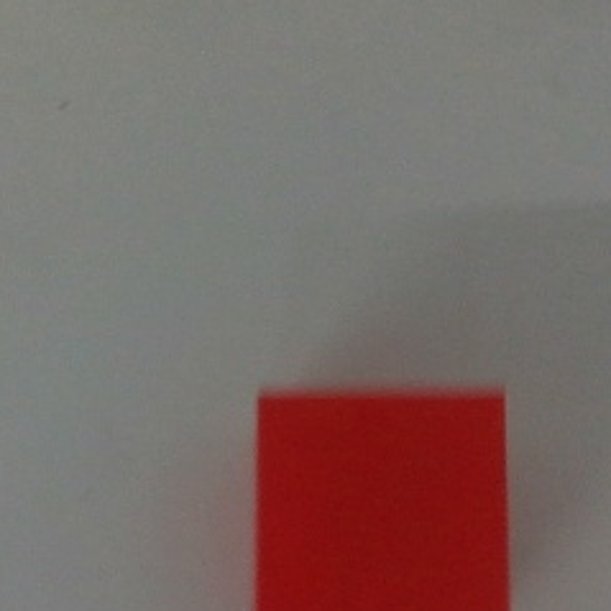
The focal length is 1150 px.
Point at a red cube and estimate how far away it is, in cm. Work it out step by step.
Pixel: (384, 525)
Edge pixels: (256, 524), (507, 524)
Apparent size = 507 - 256 = 251 px
Physical size ~ 4.9 cm
Distance from the camera = focal length * physical size / apparent size = 1150 * 4.9 / 251 = 22.5 cm
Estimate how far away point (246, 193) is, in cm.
28.7
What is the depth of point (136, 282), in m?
0.28
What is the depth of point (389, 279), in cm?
28.4
